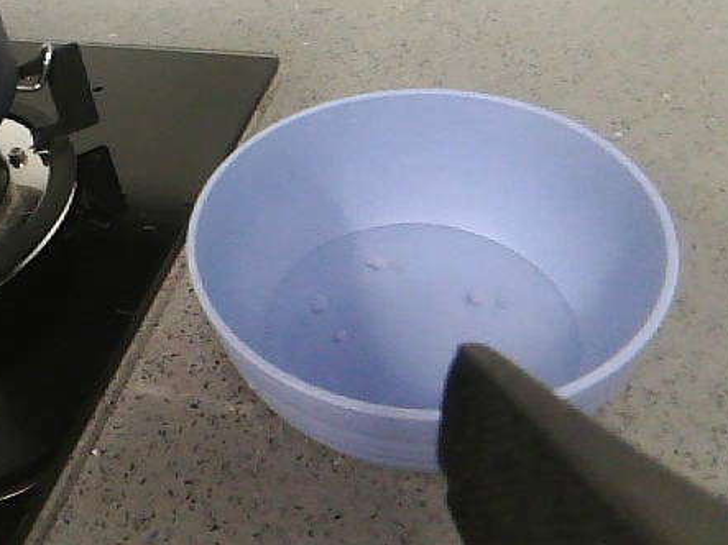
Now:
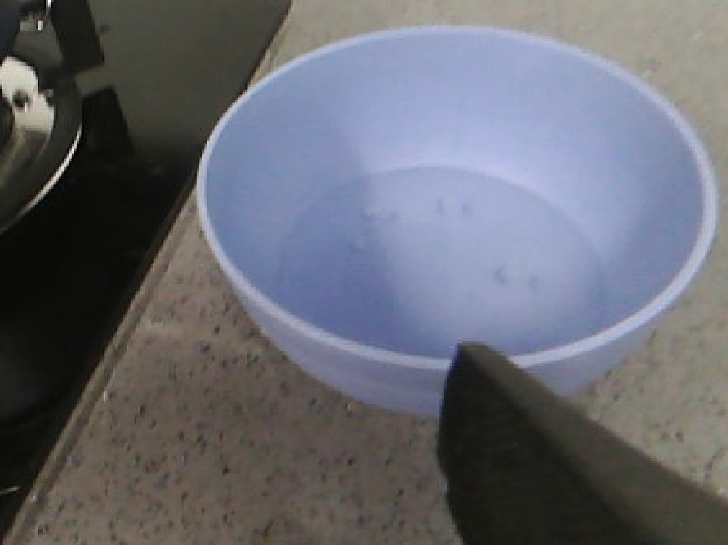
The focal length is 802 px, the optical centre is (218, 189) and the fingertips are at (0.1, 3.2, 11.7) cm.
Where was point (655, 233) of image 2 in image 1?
[624, 286]
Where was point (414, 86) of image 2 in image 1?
[396, 145]
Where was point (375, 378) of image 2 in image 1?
[361, 431]
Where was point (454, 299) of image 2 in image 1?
[438, 353]
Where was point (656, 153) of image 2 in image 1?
[623, 209]
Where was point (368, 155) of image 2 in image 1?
[354, 212]
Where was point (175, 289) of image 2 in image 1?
[165, 346]
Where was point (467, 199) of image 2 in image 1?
[449, 254]
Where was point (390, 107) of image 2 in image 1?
[373, 165]
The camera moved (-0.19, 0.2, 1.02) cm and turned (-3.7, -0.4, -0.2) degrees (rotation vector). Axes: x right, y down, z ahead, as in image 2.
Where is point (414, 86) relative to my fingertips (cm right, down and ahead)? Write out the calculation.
In image 1: (396, 145)
Lens distortion: small
With the camera's turn undone = (396, 145) rotated by (3.7, 0.4, 0.2) degrees = (403, 93)
Parallax in x = 403 − 414 = -11 px
Pixels from centre = 403 − 218 = 185 px
Depth = (focal length × move right − pixels from centre × move ahead) ÷ parallax = (802 × (-0.19) − 185 × 1.02) ÷ (-11) = (-152.38 − 188.7) ÷ (-11) = -341.08 ÷ (-11) = 31.0 cm
Right of the camera = (x − centre x) × depth ÷ focal length = (414 − 218) × 31.0 ÷ 802 = 7.6 cm
Down from the camera = (y − centre y) × depth ÷ focal length = (86 − 189) × 31.0 ÷ 802 = -4.0 cm
From the fingertips = (right, down, depth) − fingertips = (7.6, -4.0, 31.0) − (0.1, 3.2, 11.7) = (7.5, -7.2, 19.3) cm
Between the fingers? no
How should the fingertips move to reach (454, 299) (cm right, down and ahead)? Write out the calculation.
In image 1: (438, 353)
Lens distortion: small
With the camera's turn undone = (438, 353) rotated by (3.7, 0.4, 0.2) degrees = (441, 301)
Parallax in x = 441 − 454 = -13 px
Pixels from centre = 441 − 218 = 223 px
Depth = (focal length × move right − pixels from centre × move ahead) ÷ parallax = (802 × (-0.19) − 223 × 1.02) ÷ (-13) = (-152.38 − 227.46) ÷ (-13) = -379.84 ÷ (-13) = 29.2 cm
Right of the camera = (x − centre x) × depth ÷ focal length = (454 − 218) × 29.2 ÷ 802 = 8.6 cm
Down from the camera = (y − centre y) × depth ÷ focal length = (299 − 189) × 29.2 ÷ 802 = 4.0 cm
From the fingertips = (right, down, depth) − fingertips = (8.6, 4.0, 29.2) − (0.1, 3.2, 11.7) = (8.5, 0.8, 17.5) cm
Between the fingers? no
